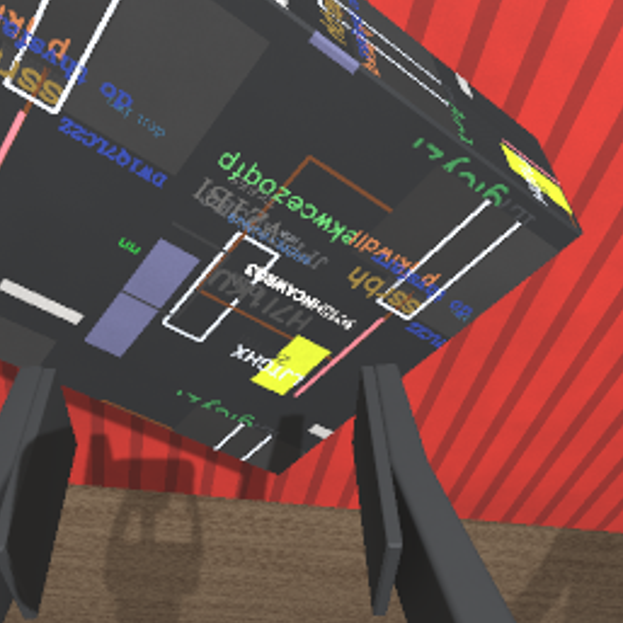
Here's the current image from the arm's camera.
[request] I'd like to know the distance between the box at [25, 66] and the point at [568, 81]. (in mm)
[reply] 145 mm
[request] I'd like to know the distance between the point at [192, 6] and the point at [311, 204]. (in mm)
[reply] 52 mm
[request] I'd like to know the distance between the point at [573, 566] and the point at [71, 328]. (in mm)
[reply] 1912 mm
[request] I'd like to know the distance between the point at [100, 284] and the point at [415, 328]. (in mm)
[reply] 88 mm
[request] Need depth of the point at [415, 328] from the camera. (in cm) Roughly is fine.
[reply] 21 cm
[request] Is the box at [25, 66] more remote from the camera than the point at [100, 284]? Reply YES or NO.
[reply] NO
